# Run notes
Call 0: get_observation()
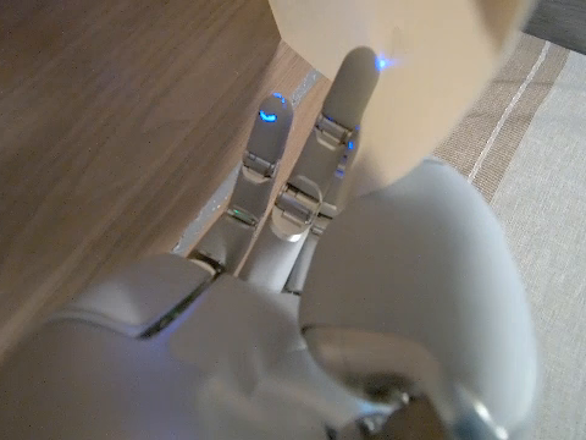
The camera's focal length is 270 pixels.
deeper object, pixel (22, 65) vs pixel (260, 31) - Pixel (260, 31).
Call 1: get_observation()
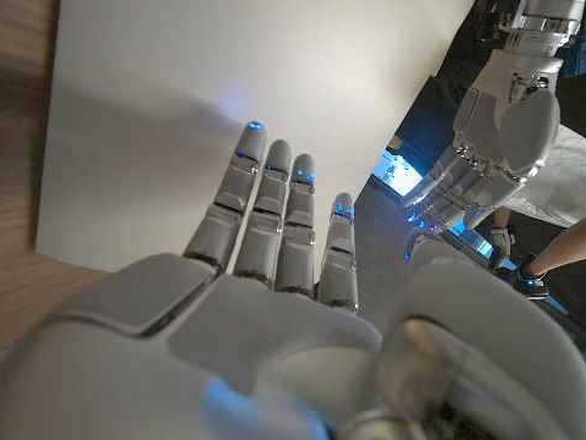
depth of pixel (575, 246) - 70.8 cm.
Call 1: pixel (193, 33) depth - 19.6 cm.
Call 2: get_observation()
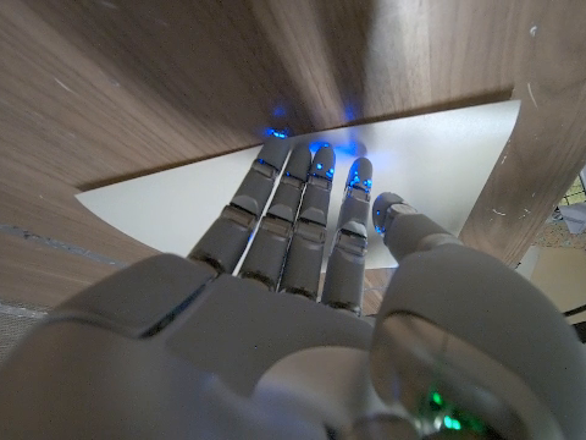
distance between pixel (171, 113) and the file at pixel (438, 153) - 16.4 cm.
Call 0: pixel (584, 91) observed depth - 58.5 cm.
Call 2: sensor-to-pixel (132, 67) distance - 13.7 cm.
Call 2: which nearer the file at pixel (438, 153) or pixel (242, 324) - Pixel (242, 324).
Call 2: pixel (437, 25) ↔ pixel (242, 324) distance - 13.6 cm.
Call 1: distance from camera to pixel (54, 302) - 23.9 cm.
